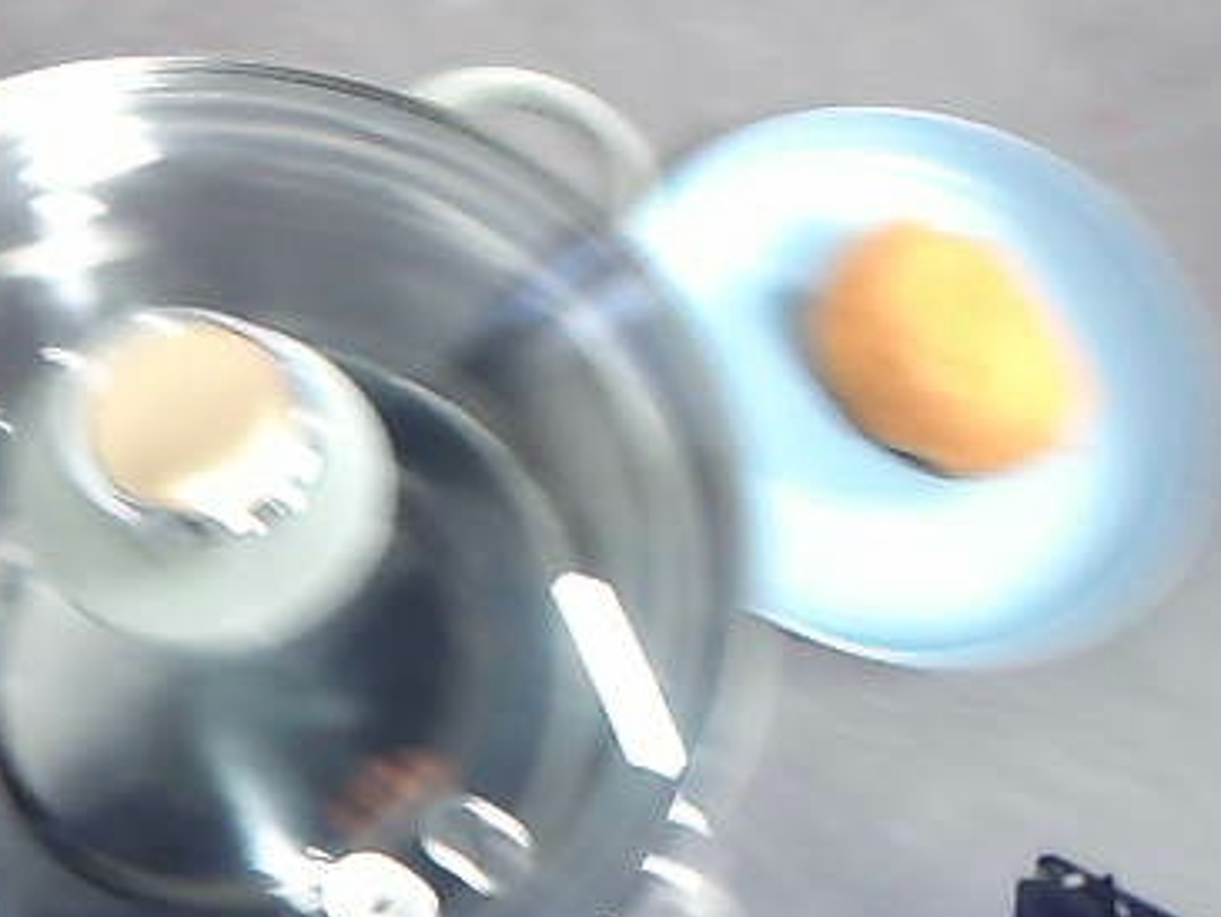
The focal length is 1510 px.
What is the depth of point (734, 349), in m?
0.508
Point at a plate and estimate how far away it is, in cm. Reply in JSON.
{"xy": [884, 557], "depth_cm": 48.9}
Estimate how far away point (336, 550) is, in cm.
29.6
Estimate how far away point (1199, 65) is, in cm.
57.0
